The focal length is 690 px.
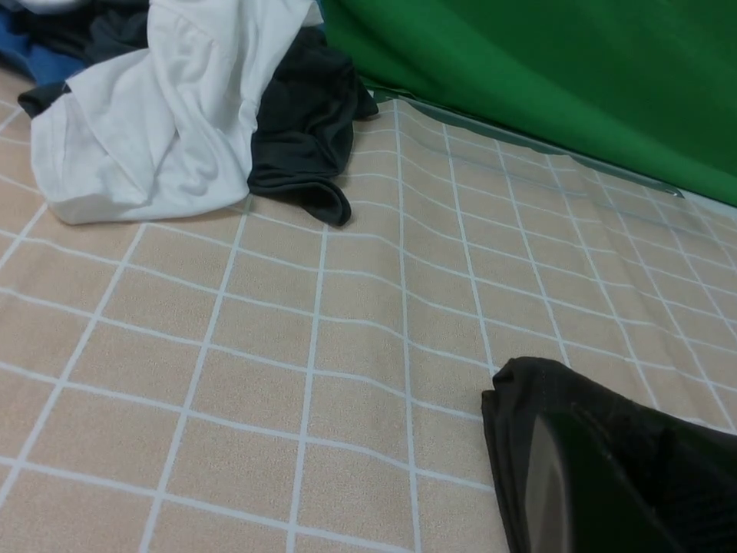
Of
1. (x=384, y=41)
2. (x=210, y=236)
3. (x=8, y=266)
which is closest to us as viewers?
(x=8, y=266)

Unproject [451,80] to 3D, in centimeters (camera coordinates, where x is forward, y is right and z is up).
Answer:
(61.8, 7.2, 17.3)

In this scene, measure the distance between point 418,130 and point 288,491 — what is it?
377mm

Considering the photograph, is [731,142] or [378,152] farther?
[731,142]

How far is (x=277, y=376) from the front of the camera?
0.982ft

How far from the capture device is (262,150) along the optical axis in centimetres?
43.5

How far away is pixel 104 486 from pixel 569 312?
0.294 m

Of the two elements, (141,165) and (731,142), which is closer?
(141,165)

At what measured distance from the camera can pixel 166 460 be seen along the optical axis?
0.809 feet

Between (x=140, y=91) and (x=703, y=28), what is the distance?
45.9 centimetres

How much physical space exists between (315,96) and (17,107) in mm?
197

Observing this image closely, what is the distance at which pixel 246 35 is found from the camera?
446mm

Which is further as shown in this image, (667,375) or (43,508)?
(667,375)

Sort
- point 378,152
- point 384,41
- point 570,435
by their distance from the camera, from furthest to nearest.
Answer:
point 384,41 > point 378,152 > point 570,435

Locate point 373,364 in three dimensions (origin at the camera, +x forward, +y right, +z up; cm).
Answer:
(32.7, 0.2, -4.2)

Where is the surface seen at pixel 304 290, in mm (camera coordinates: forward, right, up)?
(355, -33, -7)

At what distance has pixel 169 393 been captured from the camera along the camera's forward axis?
0.271 metres

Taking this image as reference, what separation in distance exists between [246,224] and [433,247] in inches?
4.73

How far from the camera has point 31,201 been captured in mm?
336

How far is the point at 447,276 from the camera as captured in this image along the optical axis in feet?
1.364

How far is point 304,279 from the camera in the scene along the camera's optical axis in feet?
1.189

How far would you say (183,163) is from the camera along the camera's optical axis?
392 mm

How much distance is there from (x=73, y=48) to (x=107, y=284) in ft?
0.748
